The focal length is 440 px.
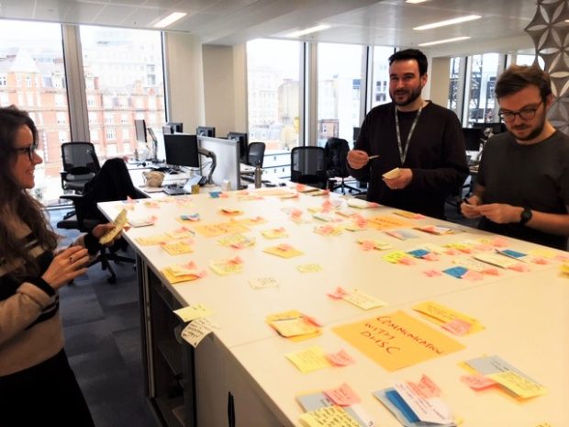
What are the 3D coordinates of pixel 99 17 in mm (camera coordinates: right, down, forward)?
(-2598, -2746, 6215)

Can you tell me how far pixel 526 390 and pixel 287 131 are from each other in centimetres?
867

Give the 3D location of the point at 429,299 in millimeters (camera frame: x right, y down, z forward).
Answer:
(414, 247, 1268)

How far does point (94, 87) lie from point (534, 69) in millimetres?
6819

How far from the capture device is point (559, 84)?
3.94 metres

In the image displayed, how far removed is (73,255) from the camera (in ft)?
4.42

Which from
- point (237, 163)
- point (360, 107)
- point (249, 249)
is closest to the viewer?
point (249, 249)

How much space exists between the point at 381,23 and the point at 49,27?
5079 millimetres

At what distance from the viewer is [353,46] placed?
948 centimetres

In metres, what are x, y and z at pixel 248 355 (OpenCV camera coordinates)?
(-0.08, 0.31, 0.98)

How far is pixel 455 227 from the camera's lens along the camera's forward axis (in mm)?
2041

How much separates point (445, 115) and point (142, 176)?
10.8 feet

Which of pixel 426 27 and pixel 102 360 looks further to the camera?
pixel 426 27

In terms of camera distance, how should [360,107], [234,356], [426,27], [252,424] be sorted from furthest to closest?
[360,107] → [426,27] → [252,424] → [234,356]

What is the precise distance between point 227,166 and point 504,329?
9.44 feet

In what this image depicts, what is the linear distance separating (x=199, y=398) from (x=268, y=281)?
62cm

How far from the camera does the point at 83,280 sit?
4.04 meters

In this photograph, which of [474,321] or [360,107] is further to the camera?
[360,107]

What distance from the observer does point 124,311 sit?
3408mm

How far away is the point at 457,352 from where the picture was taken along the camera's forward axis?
39.1 inches

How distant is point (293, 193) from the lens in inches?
115

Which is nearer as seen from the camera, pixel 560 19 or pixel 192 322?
pixel 192 322

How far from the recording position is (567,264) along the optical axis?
4.89 feet
